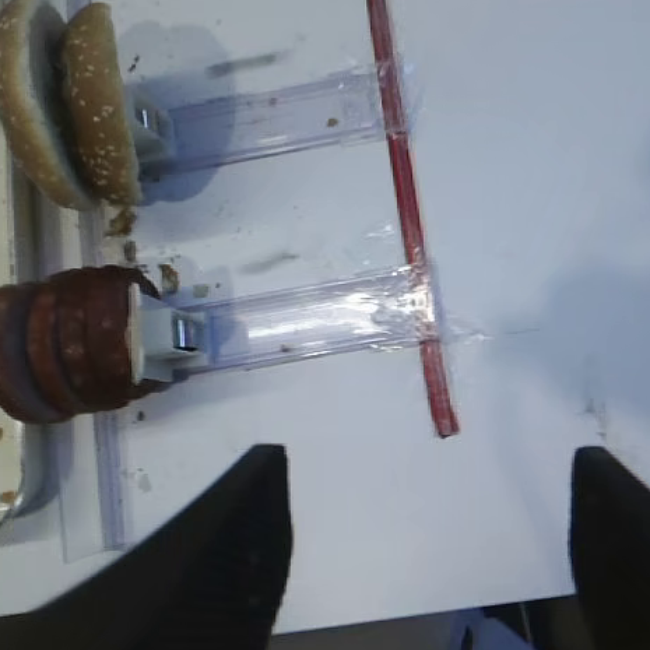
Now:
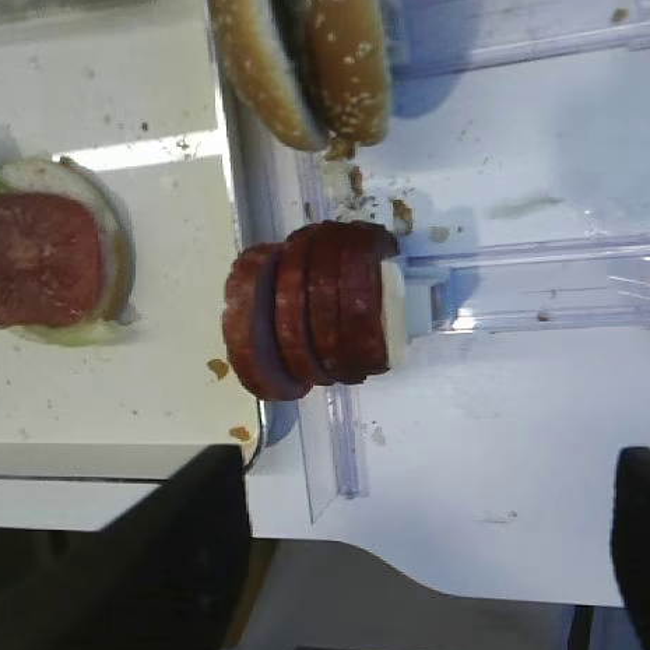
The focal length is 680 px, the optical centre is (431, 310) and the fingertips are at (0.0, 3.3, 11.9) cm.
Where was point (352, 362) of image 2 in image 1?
[100, 379]
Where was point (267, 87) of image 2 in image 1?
[29, 137]
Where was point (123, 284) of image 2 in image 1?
out of view
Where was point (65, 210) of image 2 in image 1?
out of view
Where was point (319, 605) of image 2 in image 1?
out of view
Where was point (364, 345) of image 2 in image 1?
[109, 361]
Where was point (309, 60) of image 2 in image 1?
[69, 125]
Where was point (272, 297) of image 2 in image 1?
[25, 315]
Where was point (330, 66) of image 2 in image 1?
[84, 128]
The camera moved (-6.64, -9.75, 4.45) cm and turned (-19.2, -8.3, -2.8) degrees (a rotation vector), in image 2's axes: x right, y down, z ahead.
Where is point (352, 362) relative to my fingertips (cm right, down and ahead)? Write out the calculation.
In image 1: (100, 379)
Lens distortion: small
Without the rotation = (100, 379) rotated by (19.2, 8.3, 2.8) degrees = (211, 137)
Disparity in y = 137 - 362 = -225 px
Pixels from centre = 137 - 310 = -173 px
Depth = (focal length × move down - pixels from centre × move ahead) / disparity = (680 × (-9.75) - (-173) × 4.45) / (-225) = (-6630 - (-769.85)) / (-225) = -5860.15 / (-225) = 26.0 cm
Right of the camera = (x - centre x) × depth / focal length = (352 - 431) × 26.0 / 680 = -3.0 cm
Down from the camera = (y - centre y) × depth / focal length = (362 - 310) × 26.0 / 680 = 2.0 cm
Offset = (right, down, depth) - fingertips = (-3.0, 2.0, 26.0) - (0.0, 3.3, 11.9) = (-3.0, -1.3, 14.1) cm
Would the fingertips close on that exact spot? no
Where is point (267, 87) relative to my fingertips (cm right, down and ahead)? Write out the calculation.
In image 1: (29, 137)
Lens distortion: small
Without the rotation = (29, 137) rotated by (19.2, 8.3, 2.8) degrees = (117, -134)
Disparity in y = -134 - 87 = -221 px
Pixels from centre = -134 - 310 = -444 px
Depth = (focal length × move down - pixels from centre × move ahead) / disparity = (680 × (-9.75) - (-444) × 4.45) / (-221) = (-6630 - (-1975.8)) / (-221) = -4654.2 / (-221) = 21.1 cm
Right of the camera = (x - centre x) × depth / focal length = (267 - 431) × 21.1 / 680 = -5.1 cm
Down from the camera = (y - centre y) × depth / focal length = (87 - 310) × 21.1 / 680 = -6.9 cm
Offset = (right, down, depth) - fingertips = (-5.1, -6.9, 21.1) - (0.0, 3.3, 11.9) = (-5.1, -10.2, 9.2) cm
Would the fingertips close on that exact spot? no
